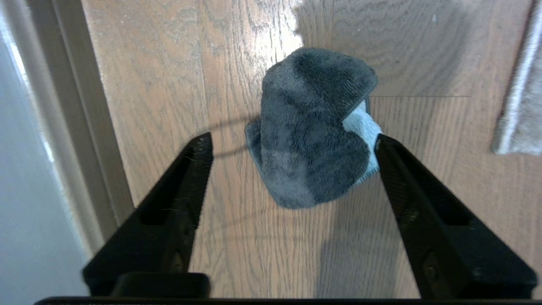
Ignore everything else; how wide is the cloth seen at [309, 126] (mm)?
128 millimeters
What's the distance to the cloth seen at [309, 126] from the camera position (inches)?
9.6 inches
